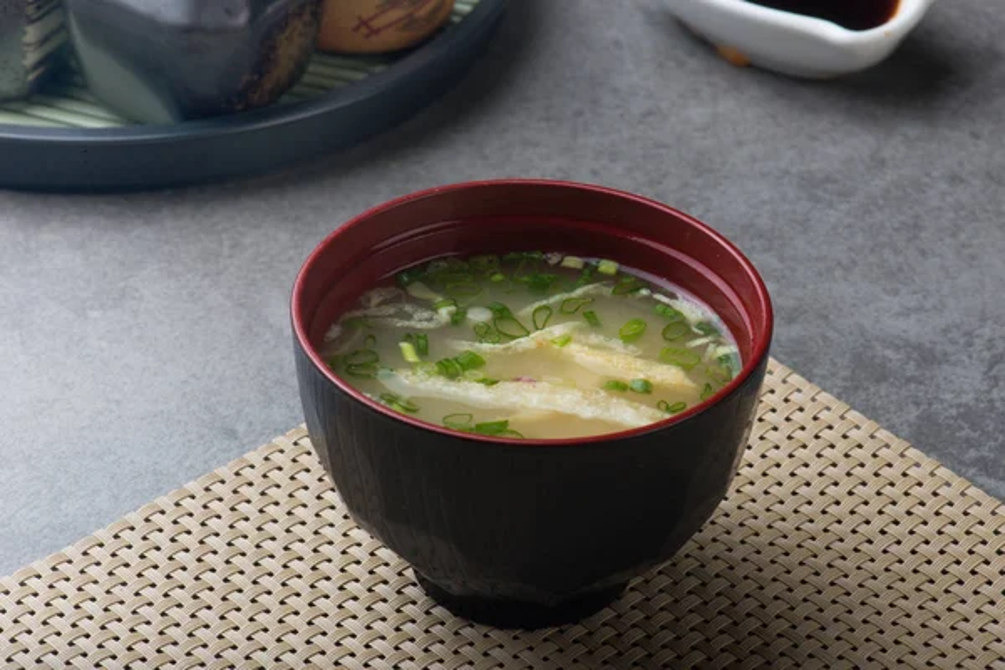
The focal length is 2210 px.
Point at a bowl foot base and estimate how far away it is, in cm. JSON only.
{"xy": [521, 608], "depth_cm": 53.4}
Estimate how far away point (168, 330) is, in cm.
71.1
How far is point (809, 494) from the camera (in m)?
0.584
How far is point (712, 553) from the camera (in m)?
0.564
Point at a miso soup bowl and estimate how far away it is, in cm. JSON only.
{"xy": [526, 488], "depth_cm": 48.2}
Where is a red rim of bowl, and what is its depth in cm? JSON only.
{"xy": [565, 441], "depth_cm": 47.4}
